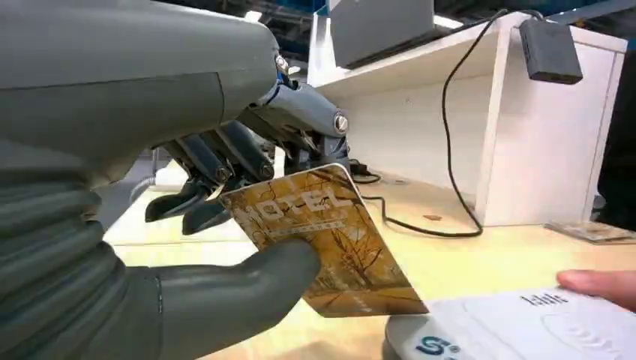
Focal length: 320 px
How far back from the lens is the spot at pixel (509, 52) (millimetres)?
383 millimetres or so.

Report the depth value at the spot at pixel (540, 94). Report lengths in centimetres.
Close to 40.7 centimetres.

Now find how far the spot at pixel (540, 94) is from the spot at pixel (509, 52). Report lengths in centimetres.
7.3 centimetres

